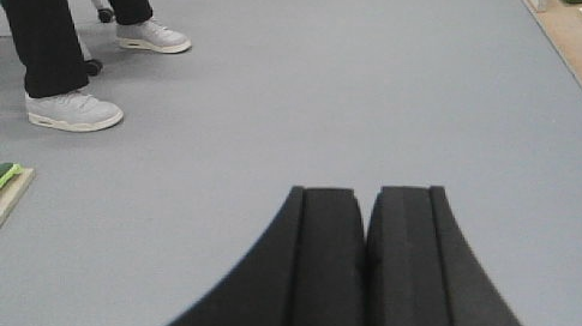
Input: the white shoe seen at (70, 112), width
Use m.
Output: Approximately 0.114 m.
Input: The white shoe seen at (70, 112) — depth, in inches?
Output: Approximately 66.8 in.
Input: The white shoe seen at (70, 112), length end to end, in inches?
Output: Approximately 10.1 in.
